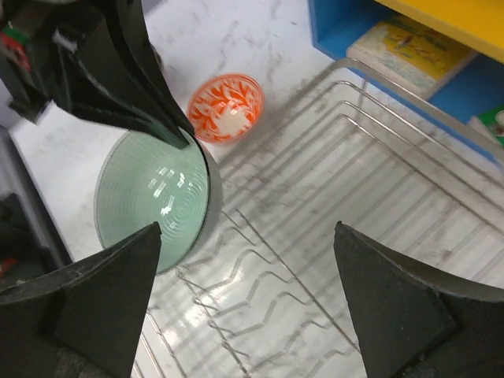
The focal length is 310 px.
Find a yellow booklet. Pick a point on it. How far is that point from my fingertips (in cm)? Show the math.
Where the fingertips would meet: pixel (246, 232), depth ≈ 14.9 cm
Yellow booklet: pixel (412, 54), depth ≈ 40.4 cm
Forward = object depth − fingertip depth = 40.4 − 14.9 = 25.5 cm
Right of the fingertips ≈ 21.6 cm
Down from the fingertips ≈ -19.9 cm
Straight-line distance = √(forward² + right² + down²) = √(25.5² + 21.6² + (-19.9)²) = 38.9 cm
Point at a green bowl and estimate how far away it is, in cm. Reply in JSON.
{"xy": [151, 181], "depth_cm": 26.3}
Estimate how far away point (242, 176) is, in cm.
44.8
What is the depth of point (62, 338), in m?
0.07
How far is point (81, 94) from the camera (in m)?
0.18
